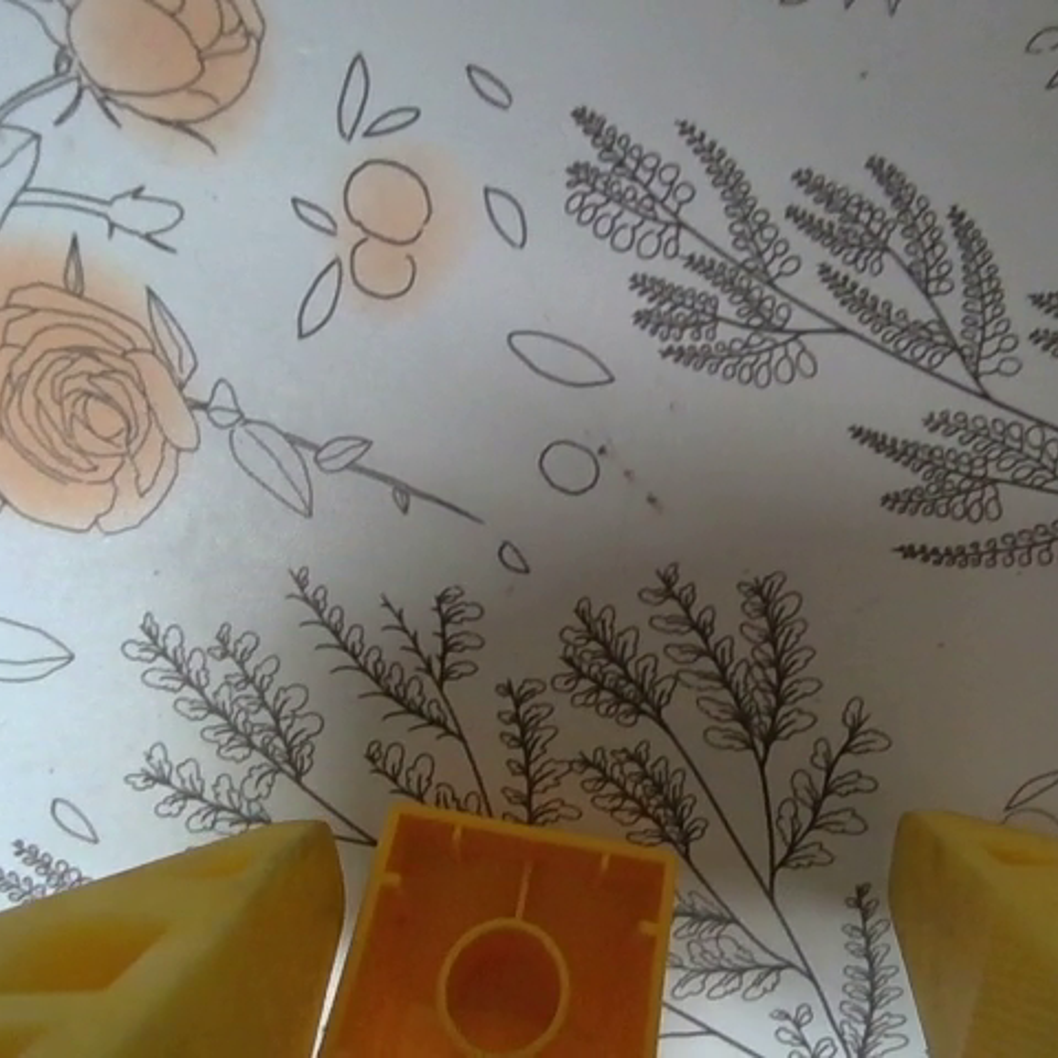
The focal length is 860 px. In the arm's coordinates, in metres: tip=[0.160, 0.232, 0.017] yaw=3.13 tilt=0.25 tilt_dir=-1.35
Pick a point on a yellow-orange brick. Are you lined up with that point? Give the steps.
Yellow-orange brick: pixel (503, 948)
Going straight down, the gripper lands at: (616, 856)
Gap right in the picture ≈ -0.012 m
Gap up in the picture ≈ -0.007 m
Picture right, in the arm's axes = (cos(yaw), sin(yaw)) = (cos(3.13), sin(3.13)) = (-1.000, 0.012)
Picture up, in the arm's axes = (-sin(yaw), cos(yaw)) = (-0.012, -1.000)
Move = gap right × picture right + gap up × picture up = -0.012 × (-1.000, 0.012) + (-0.007) × (-0.012, -1.000) = (0.012, 0.007) m
Target = tip + move = (0.160, 0.232) + (0.012, 0.007) = (0.172, 0.239) m
Length of the move = √(0.012² + 0.007²) = 0.014 m
Lined up (within 0.02 m)? 0.014 < 0.02, so yes
